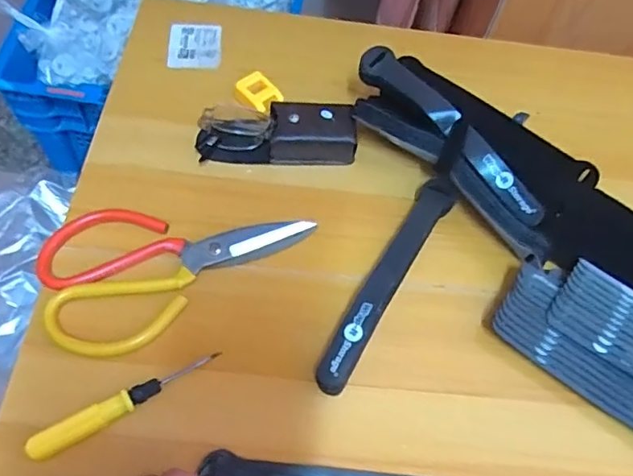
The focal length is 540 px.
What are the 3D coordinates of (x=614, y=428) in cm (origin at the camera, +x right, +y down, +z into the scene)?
(21.2, 13.5, 38.3)

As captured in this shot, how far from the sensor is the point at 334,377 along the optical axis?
14.76 inches

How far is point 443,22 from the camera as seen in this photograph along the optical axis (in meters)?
0.793

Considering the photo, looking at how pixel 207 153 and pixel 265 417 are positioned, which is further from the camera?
pixel 207 153

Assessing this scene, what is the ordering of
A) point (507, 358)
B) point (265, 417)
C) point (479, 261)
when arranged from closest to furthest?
point (265, 417)
point (507, 358)
point (479, 261)

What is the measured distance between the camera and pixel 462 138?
0.434 m

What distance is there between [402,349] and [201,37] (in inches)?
14.29

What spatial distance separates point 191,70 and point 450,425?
0.392 metres

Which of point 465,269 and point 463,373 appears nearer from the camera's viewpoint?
point 463,373

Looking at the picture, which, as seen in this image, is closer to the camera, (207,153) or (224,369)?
(224,369)

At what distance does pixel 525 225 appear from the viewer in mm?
420

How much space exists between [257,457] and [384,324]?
0.132 metres

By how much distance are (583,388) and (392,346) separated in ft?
0.459

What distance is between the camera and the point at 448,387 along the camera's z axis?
39.5cm

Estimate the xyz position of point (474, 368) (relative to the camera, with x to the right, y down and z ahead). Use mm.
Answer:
(118, 97, 403)

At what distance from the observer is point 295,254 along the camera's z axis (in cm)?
43.0

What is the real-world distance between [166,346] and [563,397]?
0.943 ft

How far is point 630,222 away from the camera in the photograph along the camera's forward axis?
0.460m

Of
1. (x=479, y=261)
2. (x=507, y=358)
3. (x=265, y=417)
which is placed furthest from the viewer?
(x=479, y=261)

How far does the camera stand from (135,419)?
0.360m

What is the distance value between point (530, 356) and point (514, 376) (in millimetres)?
19

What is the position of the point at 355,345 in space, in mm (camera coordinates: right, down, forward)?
(28, 77, 387)

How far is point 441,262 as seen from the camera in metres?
0.444
